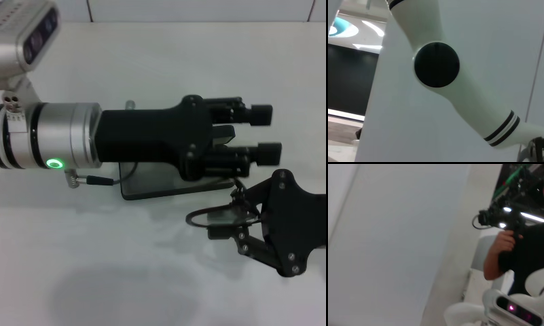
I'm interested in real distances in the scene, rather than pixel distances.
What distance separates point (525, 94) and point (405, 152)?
12.90 inches

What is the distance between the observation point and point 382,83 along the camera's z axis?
2.586 feet

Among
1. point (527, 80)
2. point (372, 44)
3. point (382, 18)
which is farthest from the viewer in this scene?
point (372, 44)

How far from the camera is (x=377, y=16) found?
3974 millimetres

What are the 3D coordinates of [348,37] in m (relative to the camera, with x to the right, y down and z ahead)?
(-1.428, -0.715, 5.228)

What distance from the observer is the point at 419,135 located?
2.525 ft

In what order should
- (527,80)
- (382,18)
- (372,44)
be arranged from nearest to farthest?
(527,80) < (382,18) < (372,44)

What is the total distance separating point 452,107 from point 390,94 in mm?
157

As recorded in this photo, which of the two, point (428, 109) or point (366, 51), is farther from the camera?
point (366, 51)

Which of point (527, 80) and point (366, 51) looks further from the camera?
point (366, 51)

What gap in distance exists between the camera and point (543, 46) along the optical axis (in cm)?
76.3

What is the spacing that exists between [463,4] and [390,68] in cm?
24.5

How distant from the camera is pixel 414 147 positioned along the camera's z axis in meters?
0.77

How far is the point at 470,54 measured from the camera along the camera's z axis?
775 millimetres

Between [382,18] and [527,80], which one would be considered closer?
[527,80]

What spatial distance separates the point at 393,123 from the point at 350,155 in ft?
1.80

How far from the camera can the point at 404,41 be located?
79.4 cm

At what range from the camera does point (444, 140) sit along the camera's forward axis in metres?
0.76

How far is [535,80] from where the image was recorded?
29.84 inches

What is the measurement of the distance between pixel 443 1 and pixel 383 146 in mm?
390

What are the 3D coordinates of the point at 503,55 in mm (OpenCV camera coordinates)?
(167, -64, 769)

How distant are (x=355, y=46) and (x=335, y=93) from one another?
0.87m

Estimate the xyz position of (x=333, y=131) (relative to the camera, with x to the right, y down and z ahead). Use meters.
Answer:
(-1.452, 0.719, 4.520)
